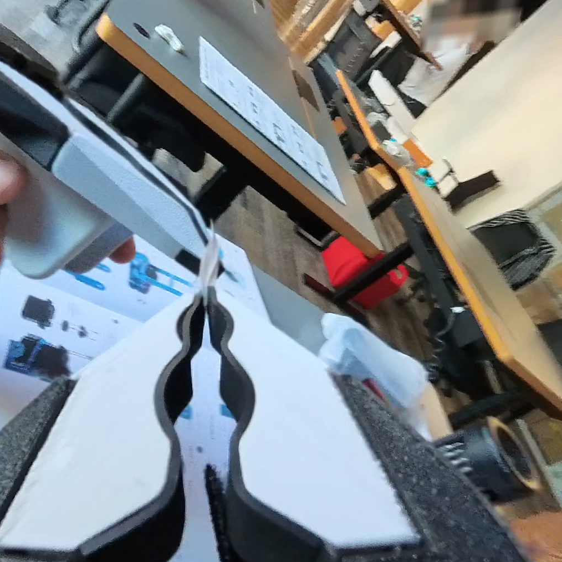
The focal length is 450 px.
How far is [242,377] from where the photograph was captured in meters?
0.10

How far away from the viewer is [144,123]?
4.401ft

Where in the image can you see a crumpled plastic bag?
(371,357)

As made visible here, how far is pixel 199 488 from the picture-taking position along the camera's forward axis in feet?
1.06

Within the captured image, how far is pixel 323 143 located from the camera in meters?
1.37

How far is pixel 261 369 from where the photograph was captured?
96mm

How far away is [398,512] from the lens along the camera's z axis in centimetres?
6.7

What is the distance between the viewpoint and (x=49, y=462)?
67 mm

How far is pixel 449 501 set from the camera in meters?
0.07
